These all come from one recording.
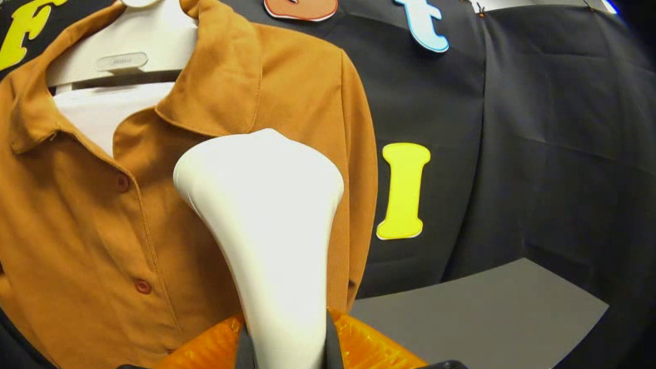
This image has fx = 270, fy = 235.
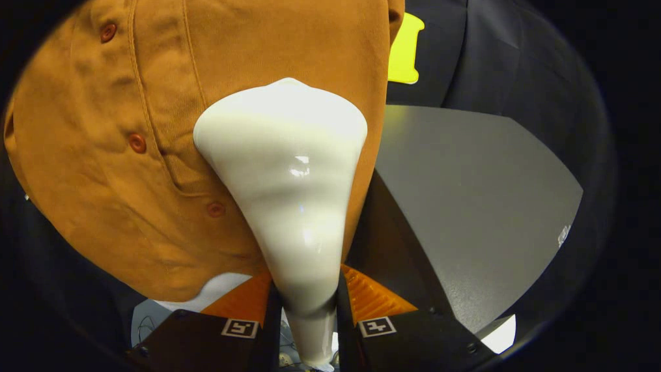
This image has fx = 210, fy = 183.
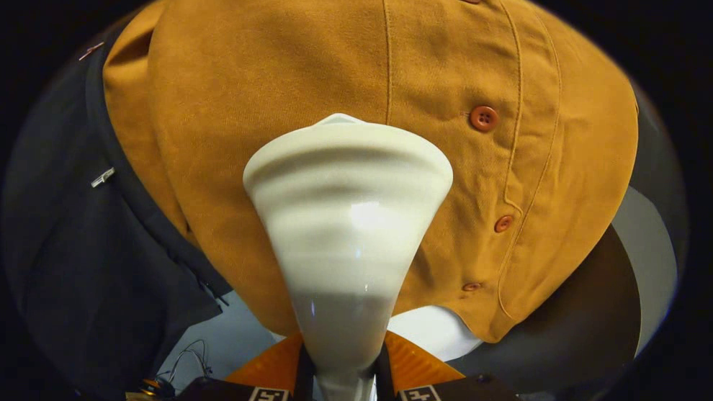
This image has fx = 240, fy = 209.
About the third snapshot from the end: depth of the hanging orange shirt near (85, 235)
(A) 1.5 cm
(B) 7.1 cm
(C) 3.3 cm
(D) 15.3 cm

(D) 15.3 cm

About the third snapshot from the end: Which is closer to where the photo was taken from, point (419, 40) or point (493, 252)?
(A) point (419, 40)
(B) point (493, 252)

(A) point (419, 40)

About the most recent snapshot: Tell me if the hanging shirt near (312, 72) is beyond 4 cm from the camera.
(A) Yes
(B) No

(A) Yes

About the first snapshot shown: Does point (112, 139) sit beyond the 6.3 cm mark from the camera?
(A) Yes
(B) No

(A) Yes

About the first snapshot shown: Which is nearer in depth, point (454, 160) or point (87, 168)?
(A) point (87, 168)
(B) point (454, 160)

(A) point (87, 168)

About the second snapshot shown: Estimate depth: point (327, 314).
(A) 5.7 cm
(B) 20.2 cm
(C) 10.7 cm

(C) 10.7 cm

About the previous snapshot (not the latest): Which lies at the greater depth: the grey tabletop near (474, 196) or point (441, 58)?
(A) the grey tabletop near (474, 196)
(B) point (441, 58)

(B) point (441, 58)

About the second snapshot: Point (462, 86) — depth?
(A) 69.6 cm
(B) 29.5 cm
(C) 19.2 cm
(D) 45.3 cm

(A) 69.6 cm

